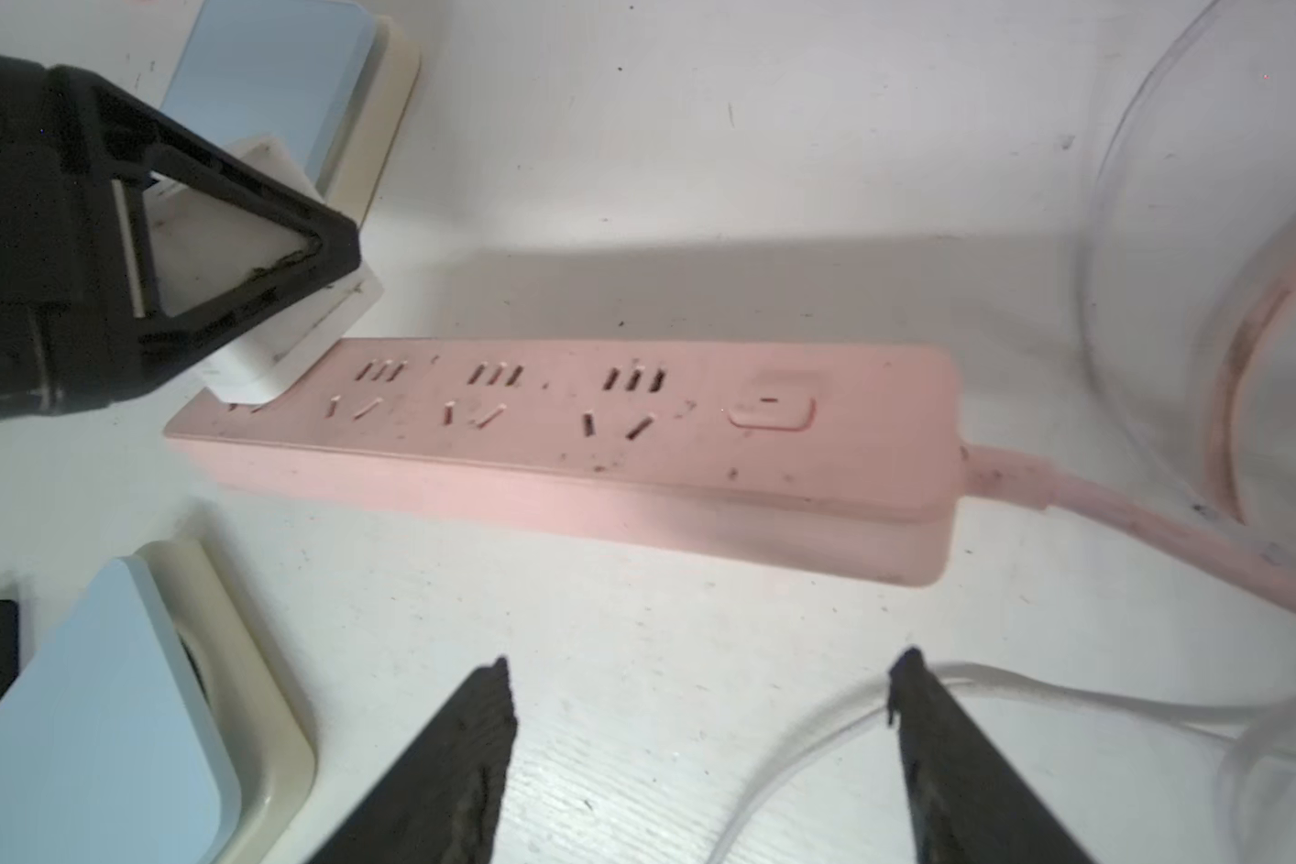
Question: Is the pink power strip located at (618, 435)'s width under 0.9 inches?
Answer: no

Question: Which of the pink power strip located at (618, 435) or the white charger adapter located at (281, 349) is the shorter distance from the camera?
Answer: the pink power strip

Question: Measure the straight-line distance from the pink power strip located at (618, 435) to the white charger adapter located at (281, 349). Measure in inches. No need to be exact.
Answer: approx. 4 inches

